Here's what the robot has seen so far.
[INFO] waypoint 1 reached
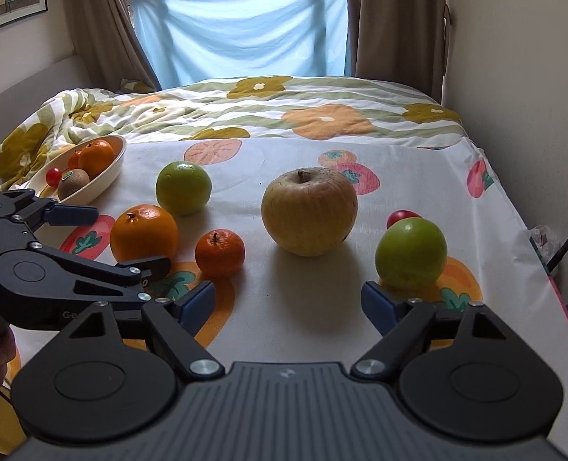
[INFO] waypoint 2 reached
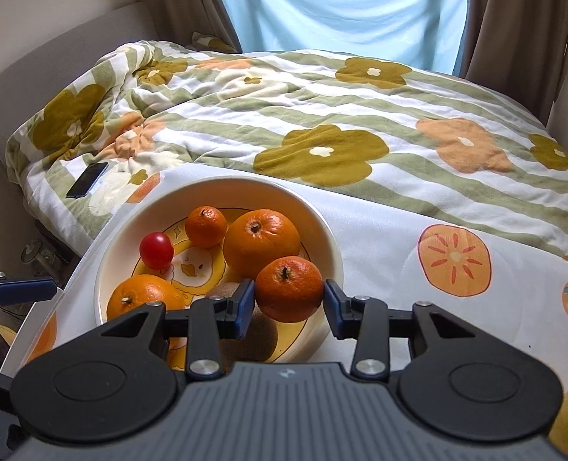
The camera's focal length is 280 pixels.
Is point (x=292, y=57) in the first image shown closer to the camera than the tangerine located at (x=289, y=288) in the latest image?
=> nope
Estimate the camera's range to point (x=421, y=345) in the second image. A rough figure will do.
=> 71 millimetres
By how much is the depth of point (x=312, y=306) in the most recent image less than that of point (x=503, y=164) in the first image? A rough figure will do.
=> 605 millimetres
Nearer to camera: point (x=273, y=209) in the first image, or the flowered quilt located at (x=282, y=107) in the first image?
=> point (x=273, y=209) in the first image
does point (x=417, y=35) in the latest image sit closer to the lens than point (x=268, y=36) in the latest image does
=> yep
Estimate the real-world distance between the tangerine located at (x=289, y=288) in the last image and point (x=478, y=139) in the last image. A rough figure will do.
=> 793 millimetres
